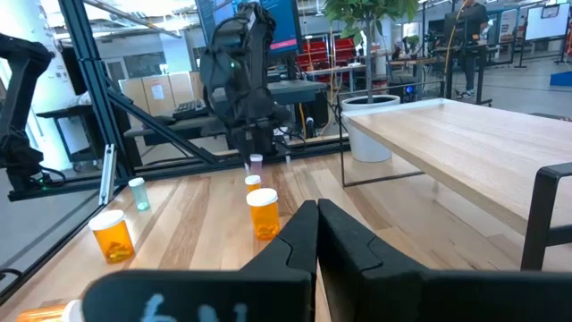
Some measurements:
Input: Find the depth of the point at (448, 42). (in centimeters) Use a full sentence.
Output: From the viewpoint of this photo, the point at (448, 42) is 396.8cm away.
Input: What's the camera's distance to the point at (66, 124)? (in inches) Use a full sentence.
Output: The distance from the camera to the point at (66, 124) is 174.5in.
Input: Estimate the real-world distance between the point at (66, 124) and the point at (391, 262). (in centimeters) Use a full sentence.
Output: The point at (391, 262) lies at a distance from the point at (66, 124) of about 561.2cm.
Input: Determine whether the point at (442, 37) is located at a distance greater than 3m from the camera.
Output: Yes
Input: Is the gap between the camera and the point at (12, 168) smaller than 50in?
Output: Yes
